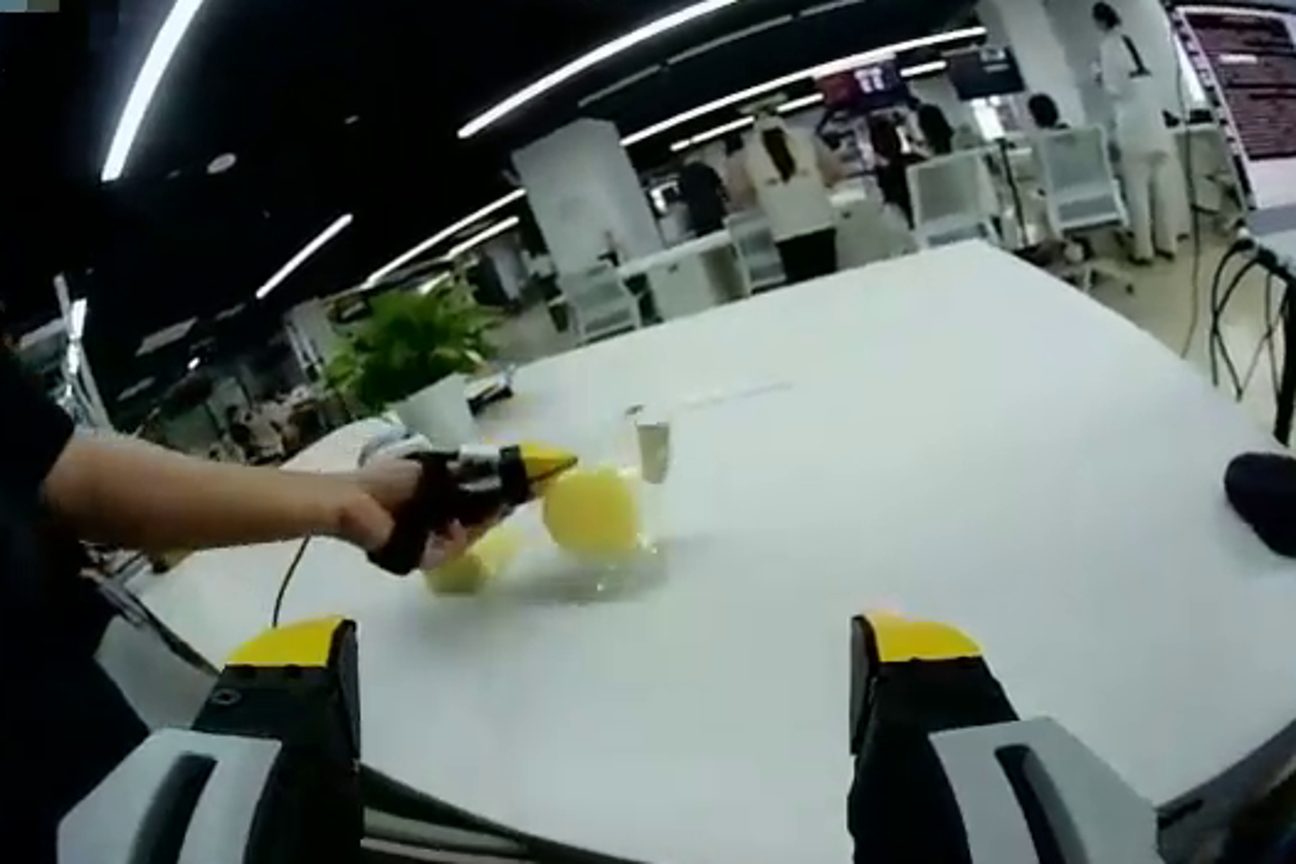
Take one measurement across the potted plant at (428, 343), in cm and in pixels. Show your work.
Actual size ≈ 27.5 cm
Endpoints: (395, 413), (456, 288)
Size in the image = sqrt((456 - 395)^2 + (413 - 288)^2) = 139 px
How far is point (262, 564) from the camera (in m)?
0.772
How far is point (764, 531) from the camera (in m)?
0.383
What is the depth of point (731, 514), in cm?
42.5
